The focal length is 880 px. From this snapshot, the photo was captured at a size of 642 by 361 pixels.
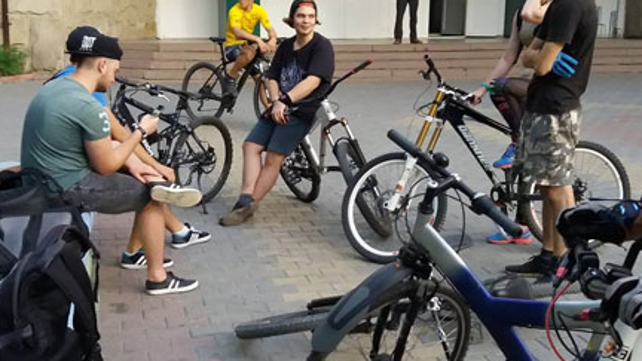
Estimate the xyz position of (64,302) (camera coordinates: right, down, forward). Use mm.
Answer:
(-919, 437, 3125)

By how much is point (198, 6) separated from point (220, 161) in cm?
1346

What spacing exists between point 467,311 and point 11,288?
5.78ft

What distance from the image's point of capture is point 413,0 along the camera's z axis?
1943 cm

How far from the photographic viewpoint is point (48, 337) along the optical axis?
306cm

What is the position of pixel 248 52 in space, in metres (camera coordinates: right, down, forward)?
(-0.91, -1.61, 11.16)

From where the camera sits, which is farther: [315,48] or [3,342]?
[315,48]

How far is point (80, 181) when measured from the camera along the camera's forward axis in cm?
508

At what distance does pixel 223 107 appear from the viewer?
9.73 metres

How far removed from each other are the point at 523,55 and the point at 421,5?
1594cm

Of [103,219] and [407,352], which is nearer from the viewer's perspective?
[407,352]

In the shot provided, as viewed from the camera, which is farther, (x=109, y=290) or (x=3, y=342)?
(x=109, y=290)

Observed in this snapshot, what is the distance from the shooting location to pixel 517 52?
6.25m

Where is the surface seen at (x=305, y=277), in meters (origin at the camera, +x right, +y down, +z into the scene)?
(-0.10, 0.62, 5.65)

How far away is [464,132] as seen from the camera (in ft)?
20.7

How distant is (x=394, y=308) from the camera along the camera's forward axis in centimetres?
336

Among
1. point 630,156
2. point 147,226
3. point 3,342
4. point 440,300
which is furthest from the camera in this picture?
point 630,156

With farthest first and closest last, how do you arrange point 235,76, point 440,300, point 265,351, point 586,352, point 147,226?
point 235,76 → point 147,226 → point 265,351 → point 440,300 → point 586,352

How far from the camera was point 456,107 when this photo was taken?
600 centimetres

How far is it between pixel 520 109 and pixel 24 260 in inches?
159

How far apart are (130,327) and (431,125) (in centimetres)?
258

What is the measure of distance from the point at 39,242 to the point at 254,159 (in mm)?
3276

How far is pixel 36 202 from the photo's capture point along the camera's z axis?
4510 millimetres
